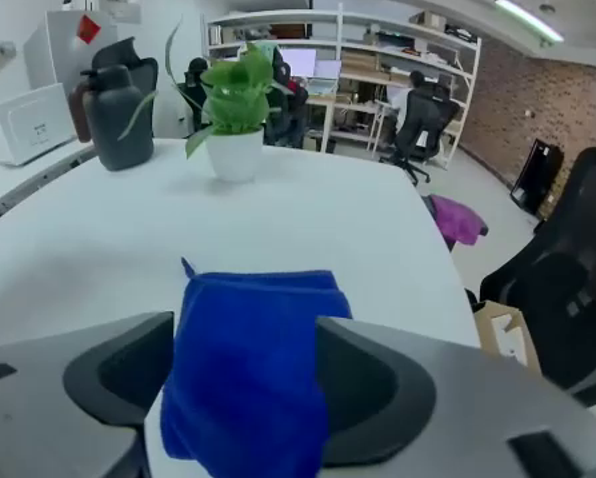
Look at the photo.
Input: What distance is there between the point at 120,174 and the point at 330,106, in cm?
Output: 195.8 centimetres
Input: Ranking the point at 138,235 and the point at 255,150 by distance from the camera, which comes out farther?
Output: the point at 255,150
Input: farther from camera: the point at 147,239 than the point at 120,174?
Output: no
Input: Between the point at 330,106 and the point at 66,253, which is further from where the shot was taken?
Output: the point at 330,106
